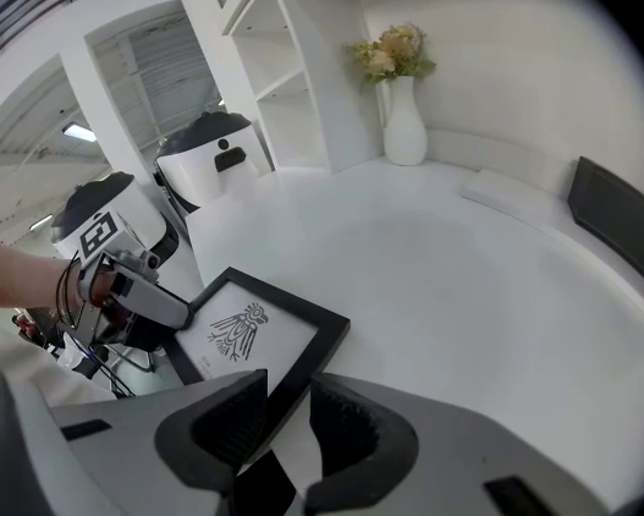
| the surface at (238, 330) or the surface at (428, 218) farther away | The surface at (428, 218). |
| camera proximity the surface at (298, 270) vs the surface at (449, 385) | The surface at (449, 385). |
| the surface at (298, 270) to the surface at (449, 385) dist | 17 cm. |
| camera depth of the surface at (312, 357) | 12 cm. |
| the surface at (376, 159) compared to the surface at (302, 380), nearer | The surface at (302, 380). |
